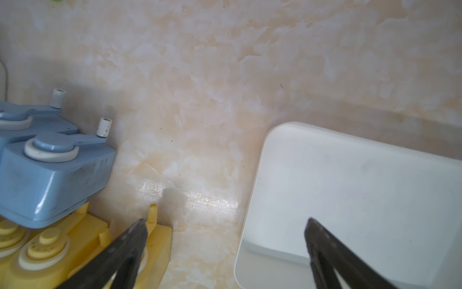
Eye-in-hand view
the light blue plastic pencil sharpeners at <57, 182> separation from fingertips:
6.2in
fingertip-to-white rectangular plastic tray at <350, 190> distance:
7.2in
